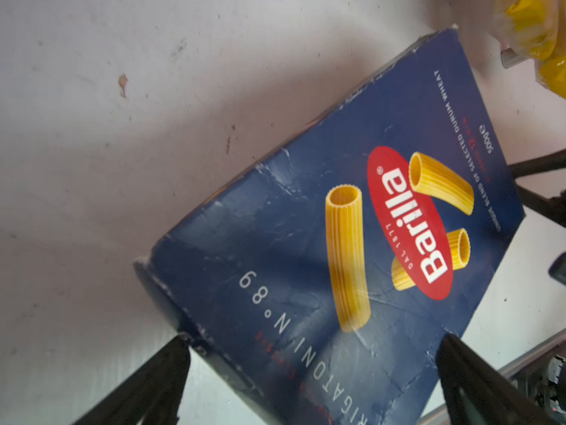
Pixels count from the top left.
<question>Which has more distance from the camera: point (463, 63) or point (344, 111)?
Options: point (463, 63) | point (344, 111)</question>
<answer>point (463, 63)</answer>
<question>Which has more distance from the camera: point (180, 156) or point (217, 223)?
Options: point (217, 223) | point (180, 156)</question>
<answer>point (180, 156)</answer>
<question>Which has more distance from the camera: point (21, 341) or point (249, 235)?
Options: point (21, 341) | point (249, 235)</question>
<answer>point (21, 341)</answer>
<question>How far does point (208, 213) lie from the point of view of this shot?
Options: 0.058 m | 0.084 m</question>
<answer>0.084 m</answer>
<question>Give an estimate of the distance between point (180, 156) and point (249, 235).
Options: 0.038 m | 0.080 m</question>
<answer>0.080 m</answer>
